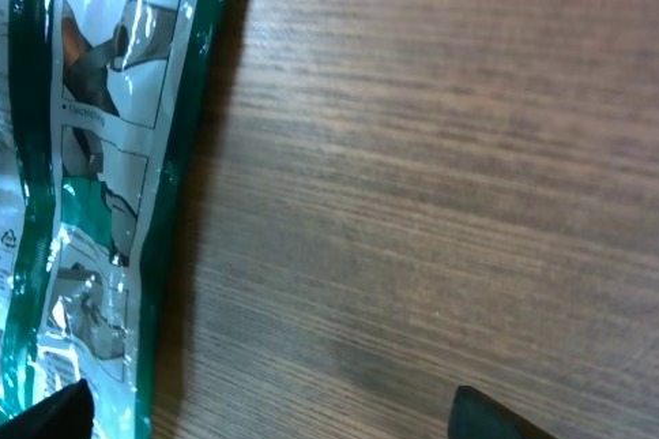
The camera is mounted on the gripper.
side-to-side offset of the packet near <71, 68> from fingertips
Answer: 2.8 inches to the left
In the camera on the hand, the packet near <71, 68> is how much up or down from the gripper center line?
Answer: 2.5 inches up
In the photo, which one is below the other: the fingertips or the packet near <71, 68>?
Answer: the fingertips
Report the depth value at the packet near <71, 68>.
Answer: 6.2 inches
